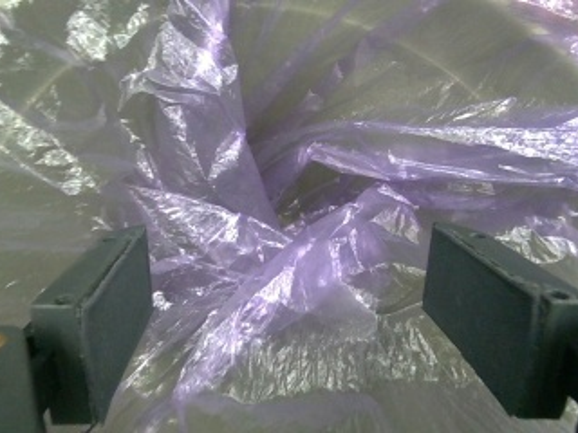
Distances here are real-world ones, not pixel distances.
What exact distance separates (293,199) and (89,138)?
98mm

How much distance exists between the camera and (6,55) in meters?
0.10

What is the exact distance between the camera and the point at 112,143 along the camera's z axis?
0.13 metres

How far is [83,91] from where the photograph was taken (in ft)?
0.40

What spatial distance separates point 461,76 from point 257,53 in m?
0.08

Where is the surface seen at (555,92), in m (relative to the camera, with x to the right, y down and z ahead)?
(0.094, -0.044, 0.147)

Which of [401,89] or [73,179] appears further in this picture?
[401,89]

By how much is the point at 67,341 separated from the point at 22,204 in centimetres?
6.9

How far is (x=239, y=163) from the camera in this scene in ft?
0.49

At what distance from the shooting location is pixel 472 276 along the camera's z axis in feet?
0.28

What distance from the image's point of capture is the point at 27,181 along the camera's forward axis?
10.9 centimetres

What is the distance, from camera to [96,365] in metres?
0.06

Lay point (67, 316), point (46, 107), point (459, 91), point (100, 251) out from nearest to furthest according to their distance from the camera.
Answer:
1. point (67, 316)
2. point (100, 251)
3. point (46, 107)
4. point (459, 91)

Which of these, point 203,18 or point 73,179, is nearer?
point 73,179

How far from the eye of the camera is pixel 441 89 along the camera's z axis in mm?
167

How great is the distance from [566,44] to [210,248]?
14.2 centimetres

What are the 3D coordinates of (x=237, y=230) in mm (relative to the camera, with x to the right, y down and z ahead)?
(-19, 5, 146)

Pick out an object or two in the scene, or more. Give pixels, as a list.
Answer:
- bag [306,181]
